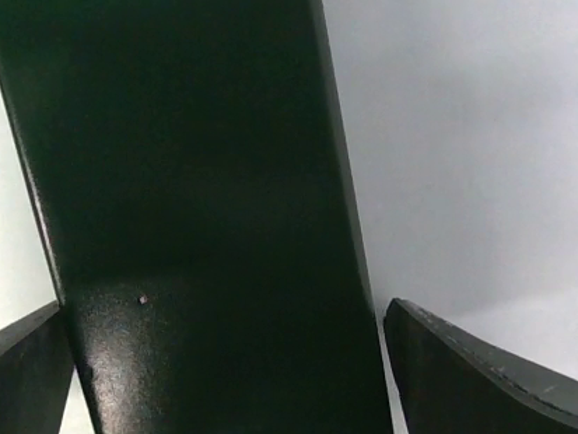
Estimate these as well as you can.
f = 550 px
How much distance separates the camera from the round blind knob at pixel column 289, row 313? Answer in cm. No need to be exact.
not found
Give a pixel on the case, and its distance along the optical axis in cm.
column 186, row 230, 12 cm
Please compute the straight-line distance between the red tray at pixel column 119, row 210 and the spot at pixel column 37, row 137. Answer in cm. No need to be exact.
not in view
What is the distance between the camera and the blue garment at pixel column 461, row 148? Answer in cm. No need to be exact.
not in this picture
